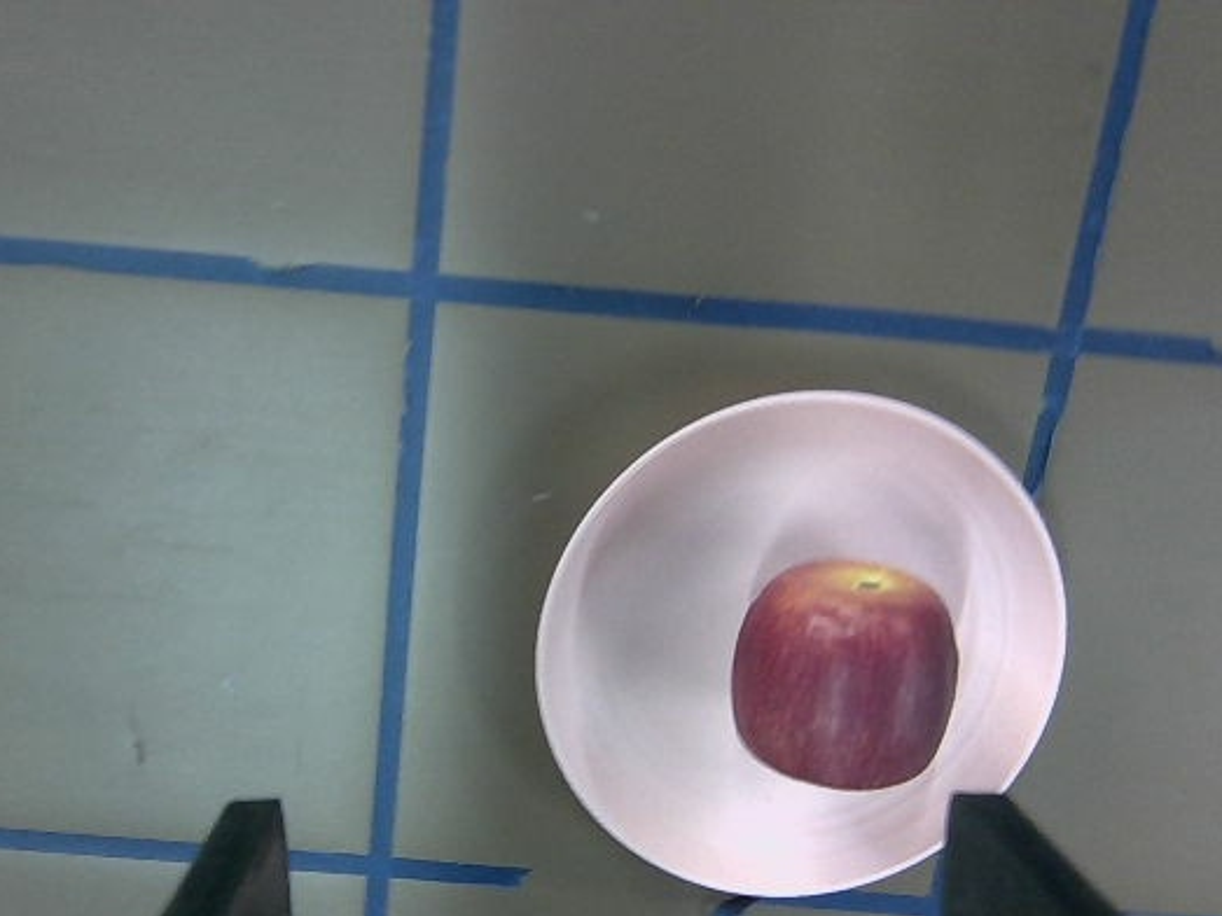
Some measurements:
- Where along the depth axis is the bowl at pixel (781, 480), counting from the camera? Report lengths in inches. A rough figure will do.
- 16 inches
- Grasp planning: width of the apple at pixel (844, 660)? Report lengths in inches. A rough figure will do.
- 3 inches
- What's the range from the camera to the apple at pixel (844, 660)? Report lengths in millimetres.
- 361 millimetres
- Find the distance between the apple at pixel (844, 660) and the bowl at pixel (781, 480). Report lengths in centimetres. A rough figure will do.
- 9 centimetres
